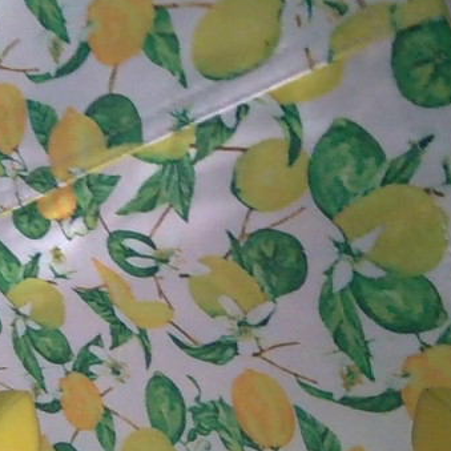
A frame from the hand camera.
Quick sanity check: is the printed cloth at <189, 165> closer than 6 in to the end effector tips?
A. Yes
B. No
A.
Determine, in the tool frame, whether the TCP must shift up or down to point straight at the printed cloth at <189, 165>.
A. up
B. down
A.
